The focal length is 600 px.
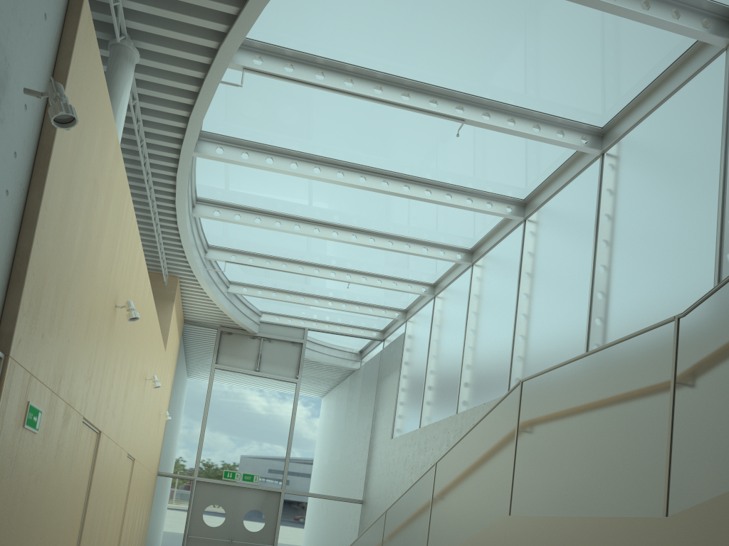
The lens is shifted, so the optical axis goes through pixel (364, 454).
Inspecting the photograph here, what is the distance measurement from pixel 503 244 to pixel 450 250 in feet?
3.96

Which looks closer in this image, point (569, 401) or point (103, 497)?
point (569, 401)

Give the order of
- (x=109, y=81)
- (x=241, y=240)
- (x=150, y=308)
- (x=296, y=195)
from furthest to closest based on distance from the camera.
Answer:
(x=241, y=240)
(x=296, y=195)
(x=150, y=308)
(x=109, y=81)

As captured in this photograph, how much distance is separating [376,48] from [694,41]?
2.86 meters

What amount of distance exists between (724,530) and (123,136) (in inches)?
273

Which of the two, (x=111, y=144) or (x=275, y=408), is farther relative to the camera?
(x=275, y=408)

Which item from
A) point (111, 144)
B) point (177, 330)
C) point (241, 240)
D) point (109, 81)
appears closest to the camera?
point (111, 144)

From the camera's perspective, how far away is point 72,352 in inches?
166

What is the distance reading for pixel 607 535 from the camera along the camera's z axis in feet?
10.6

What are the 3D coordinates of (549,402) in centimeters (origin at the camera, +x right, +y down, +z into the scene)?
(124, -34, 404)

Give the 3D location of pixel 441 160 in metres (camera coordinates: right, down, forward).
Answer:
(0.95, -3.65, 7.51)

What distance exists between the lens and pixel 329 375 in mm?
14555

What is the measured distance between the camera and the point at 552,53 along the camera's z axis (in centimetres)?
566

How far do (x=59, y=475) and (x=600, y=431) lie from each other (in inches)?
147

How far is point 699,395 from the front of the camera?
2.79 m

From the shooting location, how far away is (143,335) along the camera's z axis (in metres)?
7.61

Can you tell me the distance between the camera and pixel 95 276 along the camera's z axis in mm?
4535

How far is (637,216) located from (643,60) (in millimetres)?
1377

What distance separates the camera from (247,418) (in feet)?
45.8

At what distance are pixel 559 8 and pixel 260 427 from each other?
10.3m

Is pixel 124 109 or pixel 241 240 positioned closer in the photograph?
pixel 124 109

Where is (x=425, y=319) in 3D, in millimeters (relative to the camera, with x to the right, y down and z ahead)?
(1215, -2684, 12076)

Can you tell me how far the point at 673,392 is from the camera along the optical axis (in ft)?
9.68
